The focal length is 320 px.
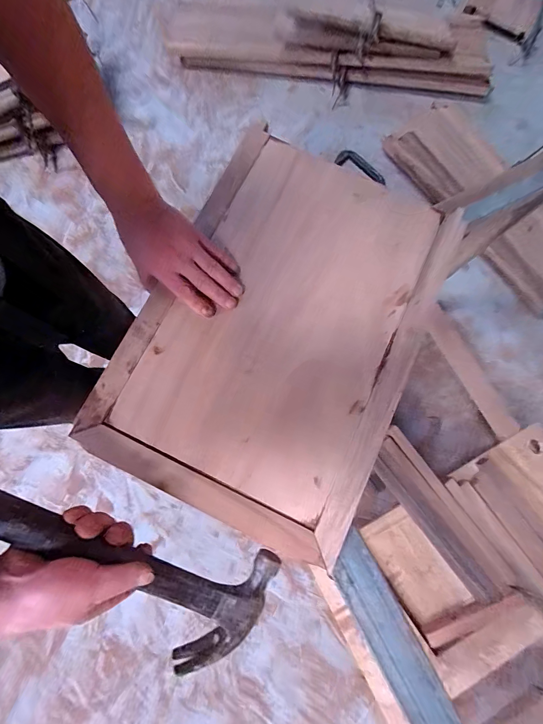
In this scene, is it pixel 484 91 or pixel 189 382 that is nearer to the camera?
pixel 189 382

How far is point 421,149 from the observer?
48.26 inches

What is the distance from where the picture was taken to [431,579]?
0.847 metres

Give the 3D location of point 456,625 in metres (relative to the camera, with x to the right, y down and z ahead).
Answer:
(0.467, 0.665, 0.809)

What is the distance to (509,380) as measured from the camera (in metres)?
1.188

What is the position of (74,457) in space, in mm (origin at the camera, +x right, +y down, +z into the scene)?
(-655, 316, 1064)

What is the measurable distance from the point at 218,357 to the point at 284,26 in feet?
5.539

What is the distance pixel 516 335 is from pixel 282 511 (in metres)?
1.278

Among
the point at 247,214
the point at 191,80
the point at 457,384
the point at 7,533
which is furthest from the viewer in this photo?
the point at 191,80

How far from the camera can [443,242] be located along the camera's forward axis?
1.673 ft

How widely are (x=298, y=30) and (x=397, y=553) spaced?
192.3 centimetres

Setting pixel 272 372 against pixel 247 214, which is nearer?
pixel 272 372

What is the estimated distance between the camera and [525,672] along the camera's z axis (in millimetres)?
900

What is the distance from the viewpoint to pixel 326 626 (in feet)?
3.224

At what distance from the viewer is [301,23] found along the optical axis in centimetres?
126.3

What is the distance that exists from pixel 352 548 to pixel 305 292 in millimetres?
329

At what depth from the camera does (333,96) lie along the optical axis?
1.372 metres

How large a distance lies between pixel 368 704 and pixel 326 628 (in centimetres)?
22.4

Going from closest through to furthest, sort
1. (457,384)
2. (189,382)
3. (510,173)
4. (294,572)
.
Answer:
(189,382) → (510,173) → (294,572) → (457,384)

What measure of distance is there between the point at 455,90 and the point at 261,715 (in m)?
2.449

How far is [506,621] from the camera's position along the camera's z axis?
80.6 cm

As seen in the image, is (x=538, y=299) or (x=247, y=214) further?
(x=538, y=299)

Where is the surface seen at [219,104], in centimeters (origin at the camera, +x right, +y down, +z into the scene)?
(-21.5, -106.1, 132.2)
